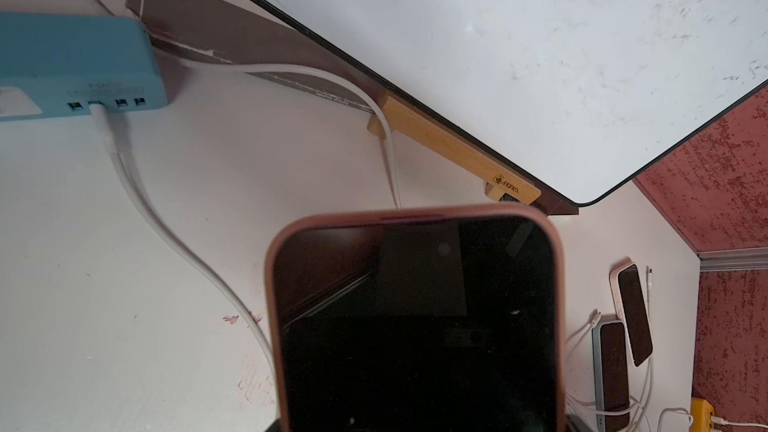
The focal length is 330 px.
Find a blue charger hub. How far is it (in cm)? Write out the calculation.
Location: (38, 65)
Endpoints: (62, 15), (62, 116)
Size in the image = 116 − 15 = 101 px
Real size ≈ 5.4 cm
Depth = focal length × real size ÷ size in the image = 330 × 5.4 ÷ 101 = 17.6 cm
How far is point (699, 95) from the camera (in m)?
0.300
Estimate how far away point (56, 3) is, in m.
0.207
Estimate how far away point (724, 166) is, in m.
0.550
